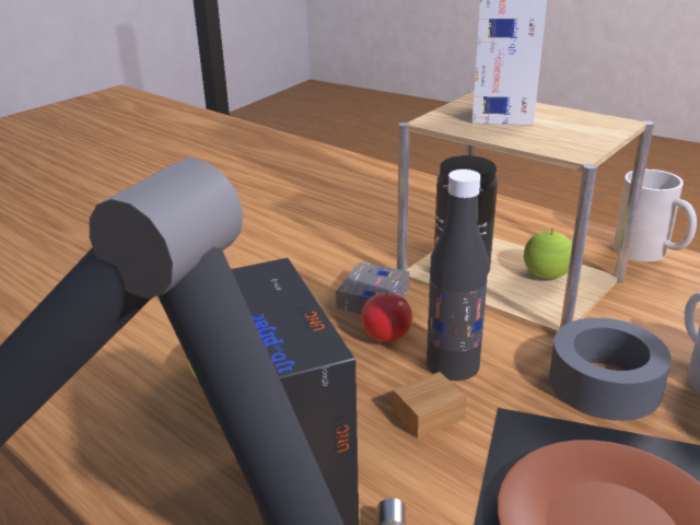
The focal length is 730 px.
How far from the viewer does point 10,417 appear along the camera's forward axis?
1.303 feet

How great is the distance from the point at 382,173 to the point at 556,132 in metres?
0.502

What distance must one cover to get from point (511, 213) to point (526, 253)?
214mm

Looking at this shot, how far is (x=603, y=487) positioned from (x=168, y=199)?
0.508 meters

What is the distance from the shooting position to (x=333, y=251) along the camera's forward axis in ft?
3.518

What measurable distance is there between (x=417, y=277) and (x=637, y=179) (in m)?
0.299

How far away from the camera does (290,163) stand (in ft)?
4.511

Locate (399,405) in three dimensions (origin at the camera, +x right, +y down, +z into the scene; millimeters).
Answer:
(50, 145, 746)

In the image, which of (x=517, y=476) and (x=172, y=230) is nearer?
(x=172, y=230)

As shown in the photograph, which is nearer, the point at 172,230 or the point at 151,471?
the point at 172,230

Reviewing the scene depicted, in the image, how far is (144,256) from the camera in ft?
1.119

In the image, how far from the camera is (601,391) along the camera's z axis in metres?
0.737

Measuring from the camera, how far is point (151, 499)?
2.184 feet

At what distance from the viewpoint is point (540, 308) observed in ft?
3.005

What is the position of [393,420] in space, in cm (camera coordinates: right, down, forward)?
(4.4, 16.3, 75.4)

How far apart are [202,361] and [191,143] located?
46.27 inches

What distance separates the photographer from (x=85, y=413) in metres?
0.769

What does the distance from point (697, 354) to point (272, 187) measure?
2.436 ft

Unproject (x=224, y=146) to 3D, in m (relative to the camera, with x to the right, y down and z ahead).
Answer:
(-0.253, -0.235, 1.466)

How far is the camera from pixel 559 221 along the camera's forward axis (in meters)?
1.140
